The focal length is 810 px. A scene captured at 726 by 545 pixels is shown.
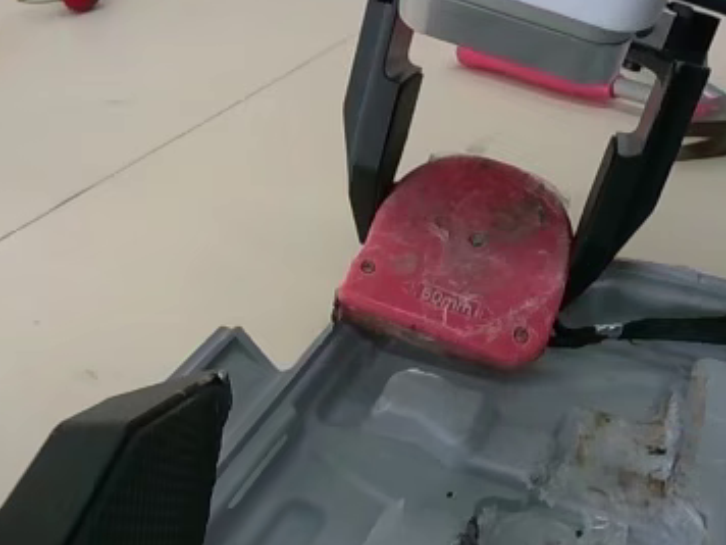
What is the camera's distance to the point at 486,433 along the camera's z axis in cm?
19.4

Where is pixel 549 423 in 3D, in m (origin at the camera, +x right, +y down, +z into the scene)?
(0.046, 0.038, 0.195)

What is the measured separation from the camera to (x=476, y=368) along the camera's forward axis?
0.213m

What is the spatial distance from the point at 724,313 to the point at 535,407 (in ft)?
0.213

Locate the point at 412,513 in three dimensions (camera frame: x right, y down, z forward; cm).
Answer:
(1.1, 5.3, 17.4)

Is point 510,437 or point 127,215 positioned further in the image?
point 127,215

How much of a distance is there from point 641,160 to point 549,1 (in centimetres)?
9.0

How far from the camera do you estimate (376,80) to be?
0.716 feet

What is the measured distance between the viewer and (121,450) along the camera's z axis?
0.238ft

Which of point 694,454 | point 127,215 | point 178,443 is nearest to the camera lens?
point 178,443

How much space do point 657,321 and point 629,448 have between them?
0.047 m

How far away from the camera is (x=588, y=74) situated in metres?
0.137

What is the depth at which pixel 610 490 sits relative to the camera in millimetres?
175

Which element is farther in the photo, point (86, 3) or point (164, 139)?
point (86, 3)

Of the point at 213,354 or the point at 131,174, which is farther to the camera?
the point at 131,174

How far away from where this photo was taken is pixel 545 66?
0.456 feet

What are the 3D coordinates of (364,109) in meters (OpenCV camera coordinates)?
(0.000, -0.044, 0.222)

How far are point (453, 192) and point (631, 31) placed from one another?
113 mm

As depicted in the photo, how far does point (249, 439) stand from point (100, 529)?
0.127 m

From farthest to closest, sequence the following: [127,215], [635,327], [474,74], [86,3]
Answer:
[86,3]
[474,74]
[127,215]
[635,327]

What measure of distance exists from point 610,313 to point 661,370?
0.095 feet

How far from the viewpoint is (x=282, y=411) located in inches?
7.84

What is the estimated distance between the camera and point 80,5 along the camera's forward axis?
59.6 cm
